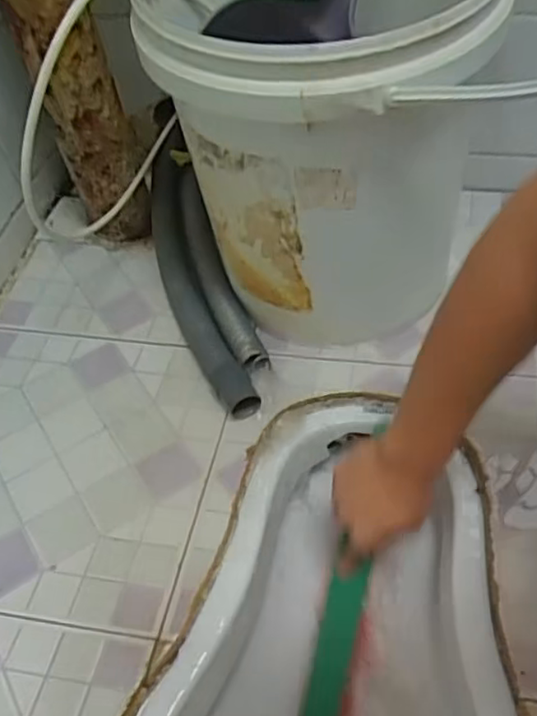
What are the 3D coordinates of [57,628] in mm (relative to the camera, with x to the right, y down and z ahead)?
(-166, 218, 502)

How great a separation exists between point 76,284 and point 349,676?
519 millimetres

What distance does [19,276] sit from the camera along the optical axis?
2.564ft

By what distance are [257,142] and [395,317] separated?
0.820ft

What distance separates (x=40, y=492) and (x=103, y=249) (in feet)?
1.068

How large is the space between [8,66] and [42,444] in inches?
15.94

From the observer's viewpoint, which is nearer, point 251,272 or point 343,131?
point 343,131

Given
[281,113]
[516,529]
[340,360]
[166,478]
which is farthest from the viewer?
[340,360]

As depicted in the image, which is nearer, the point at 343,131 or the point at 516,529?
the point at 343,131

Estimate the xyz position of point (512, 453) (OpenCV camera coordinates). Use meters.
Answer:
(0.224, 0.089, 0.553)

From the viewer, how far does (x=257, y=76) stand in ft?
1.410

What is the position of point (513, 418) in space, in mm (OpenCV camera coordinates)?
(231, 59, 571)

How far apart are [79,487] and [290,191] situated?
0.322 m

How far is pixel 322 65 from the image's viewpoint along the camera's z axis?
415 millimetres

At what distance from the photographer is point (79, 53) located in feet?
2.120

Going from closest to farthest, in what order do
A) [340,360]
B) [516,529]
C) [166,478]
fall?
[516,529] < [166,478] < [340,360]

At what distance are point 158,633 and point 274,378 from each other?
0.261 meters

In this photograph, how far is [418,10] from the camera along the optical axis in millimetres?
593

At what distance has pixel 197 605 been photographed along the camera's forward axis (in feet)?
1.672

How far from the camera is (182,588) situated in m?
0.515

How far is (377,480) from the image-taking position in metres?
0.467

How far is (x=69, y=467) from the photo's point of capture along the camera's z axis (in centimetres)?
60.0
